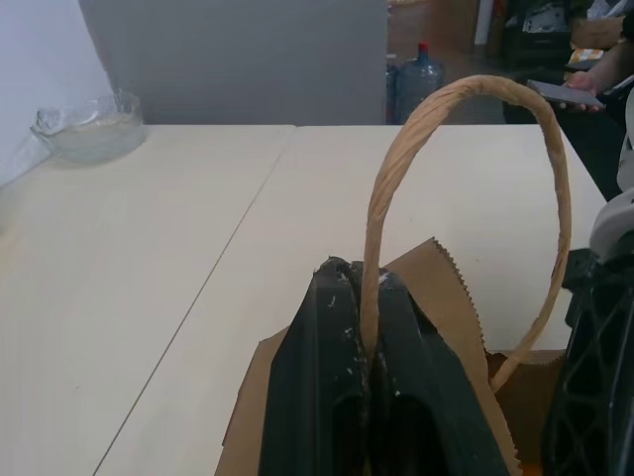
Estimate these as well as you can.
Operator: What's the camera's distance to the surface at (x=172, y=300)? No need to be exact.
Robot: About 14 inches
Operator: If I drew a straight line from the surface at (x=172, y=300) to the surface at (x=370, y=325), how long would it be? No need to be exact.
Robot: About 13 inches
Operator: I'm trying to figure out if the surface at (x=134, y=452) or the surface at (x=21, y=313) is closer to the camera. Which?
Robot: The surface at (x=134, y=452)
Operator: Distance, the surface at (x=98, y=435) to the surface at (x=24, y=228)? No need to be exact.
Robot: About 13 inches
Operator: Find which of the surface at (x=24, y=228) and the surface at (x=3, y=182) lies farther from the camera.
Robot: The surface at (x=3, y=182)
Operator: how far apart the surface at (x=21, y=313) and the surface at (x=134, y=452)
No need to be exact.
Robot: About 8 inches
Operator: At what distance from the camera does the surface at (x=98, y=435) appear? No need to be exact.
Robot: About 10 inches
